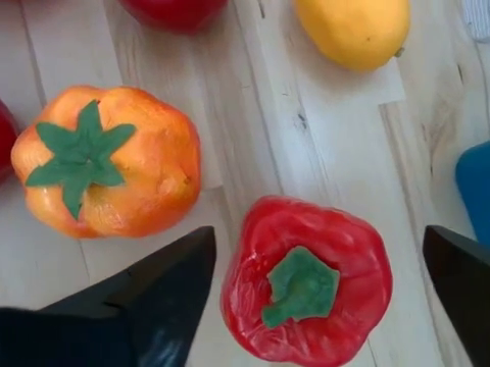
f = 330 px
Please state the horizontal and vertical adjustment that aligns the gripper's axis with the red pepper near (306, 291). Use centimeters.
0.4 cm left, 2.7 cm down.

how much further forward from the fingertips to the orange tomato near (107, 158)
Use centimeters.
3.5 cm.

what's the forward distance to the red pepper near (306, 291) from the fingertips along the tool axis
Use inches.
0.4 in.

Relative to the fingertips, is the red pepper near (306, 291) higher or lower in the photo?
Lower.

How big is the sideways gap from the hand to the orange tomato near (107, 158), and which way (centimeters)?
8.6 cm left.

